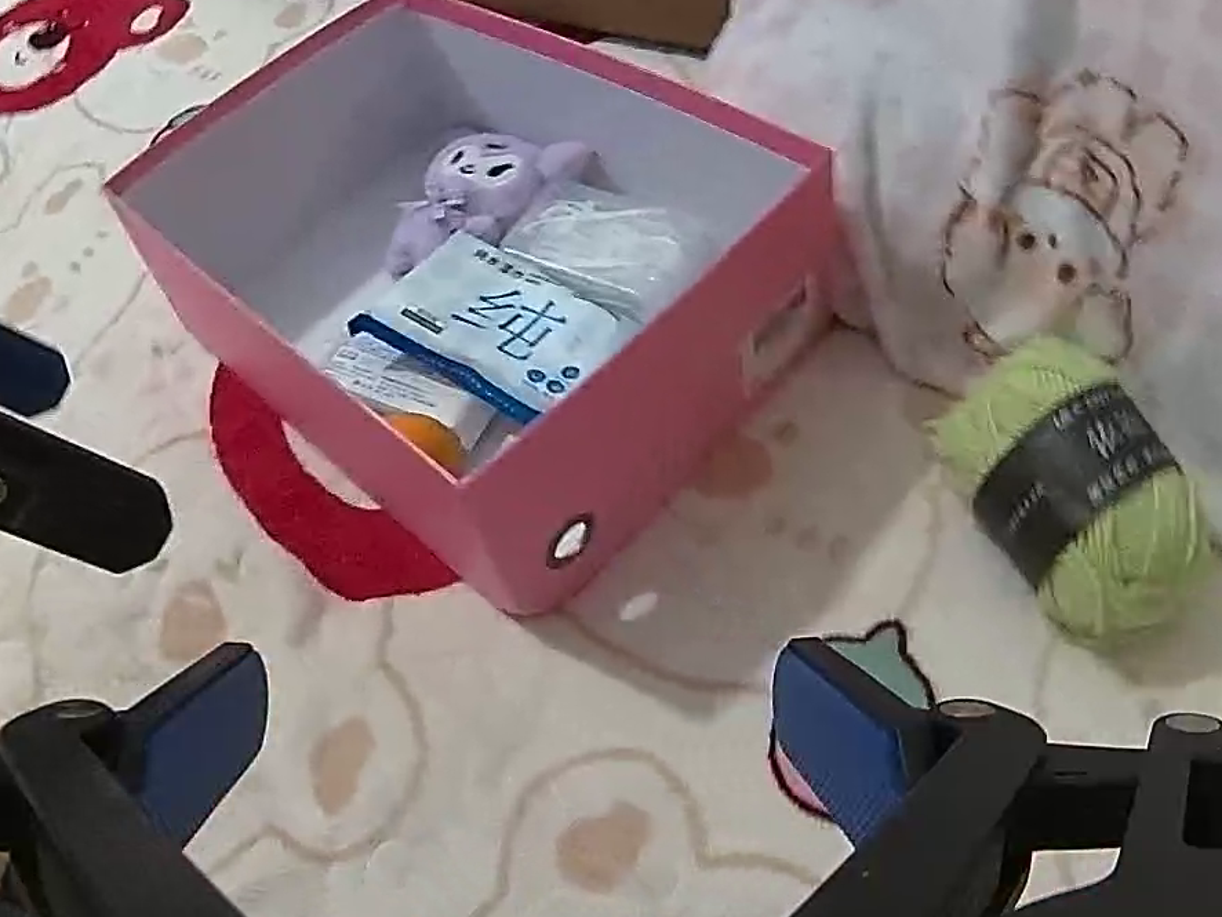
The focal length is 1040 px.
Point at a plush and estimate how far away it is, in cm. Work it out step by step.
Pixel: (482, 184)
Edge pixels: (384, 263), (533, 144)
Apparent span = √((533 − 384)² + (263 − 144)²) = 191 px
Actual span ≈ 10.0 cm
Depth = focal length × actual span ÷ apparent span = 1040 × 10.0 ÷ 191 = 54.5 cm
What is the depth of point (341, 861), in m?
0.354
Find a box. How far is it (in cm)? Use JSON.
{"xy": [259, 215], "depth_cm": 55.5}
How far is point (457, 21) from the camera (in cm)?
52.2
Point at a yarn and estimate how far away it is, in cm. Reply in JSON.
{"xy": [1141, 557], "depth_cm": 30.5}
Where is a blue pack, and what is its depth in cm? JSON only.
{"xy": [473, 315], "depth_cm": 46.6}
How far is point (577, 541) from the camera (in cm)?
39.4
